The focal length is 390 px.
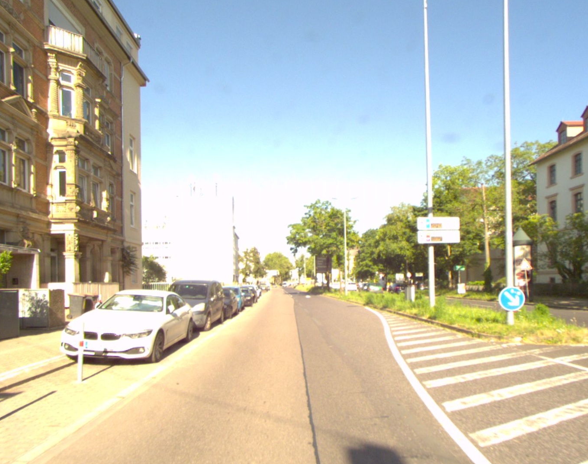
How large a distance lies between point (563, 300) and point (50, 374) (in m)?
31.6

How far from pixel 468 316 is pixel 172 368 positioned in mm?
9891

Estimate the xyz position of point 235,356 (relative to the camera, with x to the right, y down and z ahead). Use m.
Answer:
(-1.39, 2.94, 8.92)

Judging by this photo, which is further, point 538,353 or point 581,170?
point 581,170

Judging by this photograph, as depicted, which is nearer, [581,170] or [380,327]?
[380,327]

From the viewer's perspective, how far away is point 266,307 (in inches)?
1015

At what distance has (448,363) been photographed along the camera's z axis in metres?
7.35

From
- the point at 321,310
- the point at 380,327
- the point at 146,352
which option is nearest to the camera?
the point at 146,352

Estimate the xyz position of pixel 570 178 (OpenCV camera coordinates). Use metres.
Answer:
(25.47, -4.61, 37.57)

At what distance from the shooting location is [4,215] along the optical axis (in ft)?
47.8

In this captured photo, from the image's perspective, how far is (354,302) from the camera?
26.9 m

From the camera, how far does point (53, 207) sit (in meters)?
17.4

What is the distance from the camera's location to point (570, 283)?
29.9m

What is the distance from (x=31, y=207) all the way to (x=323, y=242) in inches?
1093

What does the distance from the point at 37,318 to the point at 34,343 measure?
2.01 m

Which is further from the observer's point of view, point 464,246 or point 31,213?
point 464,246

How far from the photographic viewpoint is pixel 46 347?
9577 mm

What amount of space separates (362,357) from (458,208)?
30.8 meters

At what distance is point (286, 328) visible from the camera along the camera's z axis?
14049mm

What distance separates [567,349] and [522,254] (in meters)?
23.0

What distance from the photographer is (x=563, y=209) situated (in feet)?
125

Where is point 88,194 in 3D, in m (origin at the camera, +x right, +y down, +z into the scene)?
(-9.73, -1.66, 18.94)

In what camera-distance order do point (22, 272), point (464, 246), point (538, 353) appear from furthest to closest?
point (464, 246) → point (22, 272) → point (538, 353)
